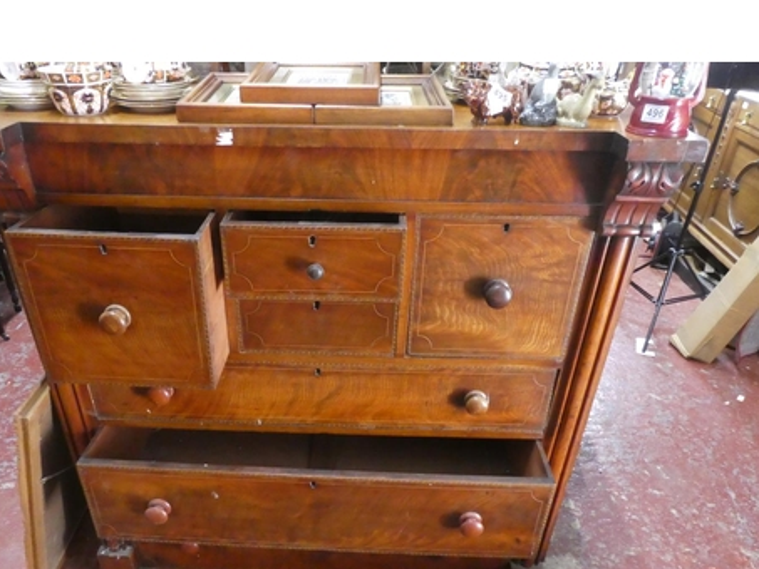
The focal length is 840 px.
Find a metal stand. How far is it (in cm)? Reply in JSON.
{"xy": [682, 235], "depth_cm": 227.3}
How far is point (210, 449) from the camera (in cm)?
157.3
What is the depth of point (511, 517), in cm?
142.4
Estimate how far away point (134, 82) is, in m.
1.259
